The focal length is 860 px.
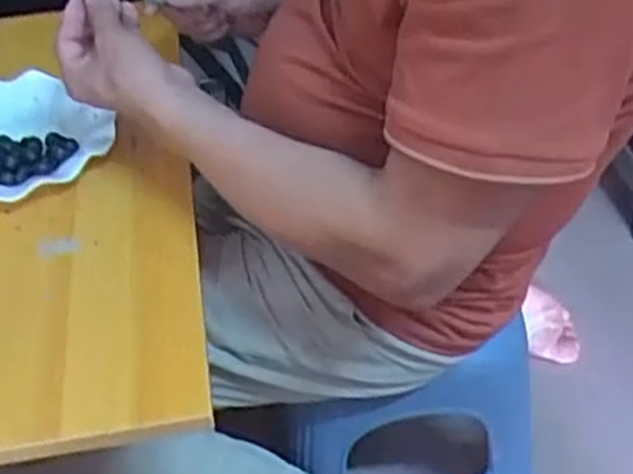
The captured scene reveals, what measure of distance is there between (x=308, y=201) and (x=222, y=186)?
84 millimetres

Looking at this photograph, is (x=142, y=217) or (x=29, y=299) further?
(x=142, y=217)

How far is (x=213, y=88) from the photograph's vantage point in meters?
1.42

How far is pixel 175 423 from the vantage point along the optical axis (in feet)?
1.82

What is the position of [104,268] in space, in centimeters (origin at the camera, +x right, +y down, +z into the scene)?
(-16.4, 2.4, 66.6)

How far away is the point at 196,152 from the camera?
0.63m

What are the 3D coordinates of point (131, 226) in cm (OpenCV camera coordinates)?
(-15.2, -0.8, 70.6)

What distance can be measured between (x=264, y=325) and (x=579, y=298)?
755 mm

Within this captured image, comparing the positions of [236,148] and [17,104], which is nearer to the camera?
[236,148]

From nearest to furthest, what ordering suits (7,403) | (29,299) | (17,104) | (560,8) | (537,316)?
(560,8), (7,403), (29,299), (17,104), (537,316)

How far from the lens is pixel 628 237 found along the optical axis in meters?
1.35

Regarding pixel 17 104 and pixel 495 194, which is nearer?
pixel 495 194

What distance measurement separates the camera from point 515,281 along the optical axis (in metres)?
0.73

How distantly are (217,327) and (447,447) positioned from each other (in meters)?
0.49

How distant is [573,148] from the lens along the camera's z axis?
49.1 centimetres

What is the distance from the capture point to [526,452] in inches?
37.39

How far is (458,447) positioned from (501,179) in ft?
2.24

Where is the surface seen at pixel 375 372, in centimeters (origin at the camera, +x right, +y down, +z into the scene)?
(5.2, 12.0, 75.8)

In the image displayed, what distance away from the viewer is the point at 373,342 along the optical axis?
73.4 cm

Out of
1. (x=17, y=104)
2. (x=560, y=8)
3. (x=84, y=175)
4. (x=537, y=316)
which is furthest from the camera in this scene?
(x=537, y=316)

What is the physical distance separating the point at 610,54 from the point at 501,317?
32.2 cm

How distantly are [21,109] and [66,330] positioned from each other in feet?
0.96

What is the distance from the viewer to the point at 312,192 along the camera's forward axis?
1.864 ft
